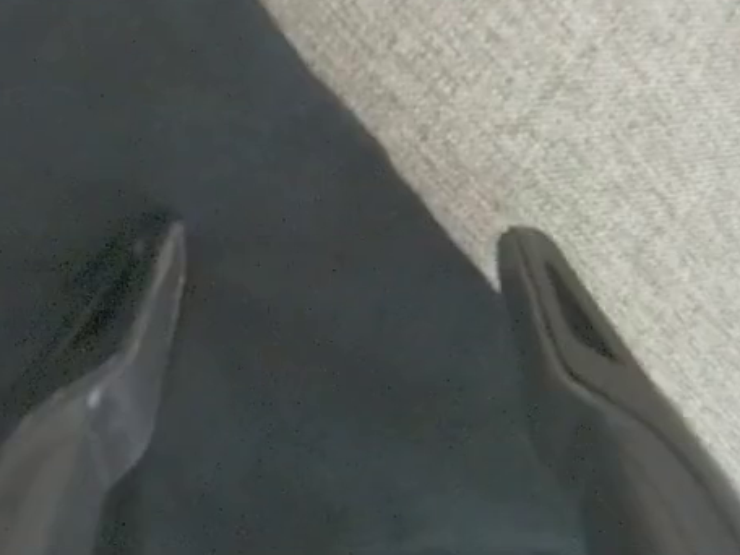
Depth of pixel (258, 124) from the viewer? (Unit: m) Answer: 0.094
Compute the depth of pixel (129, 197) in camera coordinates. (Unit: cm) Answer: 9.1
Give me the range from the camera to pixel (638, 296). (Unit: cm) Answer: 12.9
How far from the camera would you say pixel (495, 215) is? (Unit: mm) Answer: 112
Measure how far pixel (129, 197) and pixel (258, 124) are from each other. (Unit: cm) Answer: 1.8
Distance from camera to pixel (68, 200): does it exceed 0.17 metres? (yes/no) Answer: No
